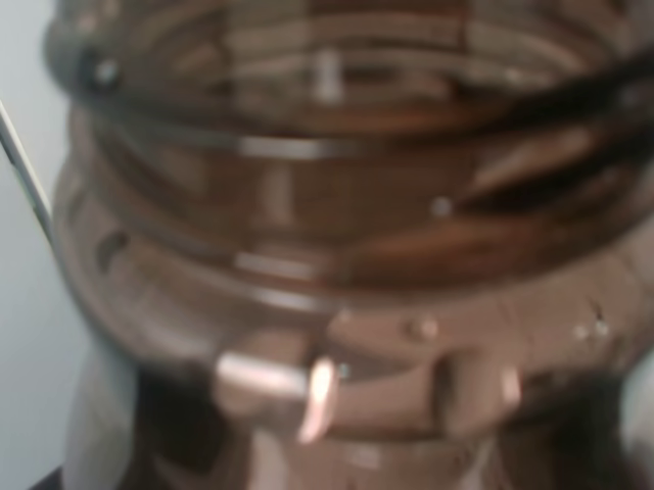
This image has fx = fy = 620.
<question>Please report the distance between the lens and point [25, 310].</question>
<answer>about 32.1 centimetres</answer>
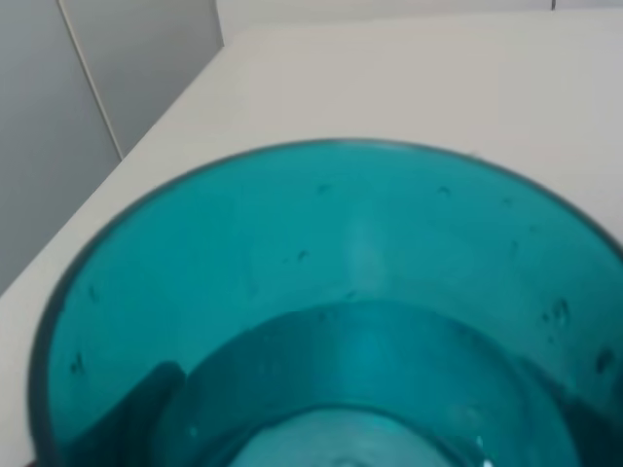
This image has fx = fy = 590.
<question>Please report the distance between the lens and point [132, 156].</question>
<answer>about 44.4 centimetres</answer>
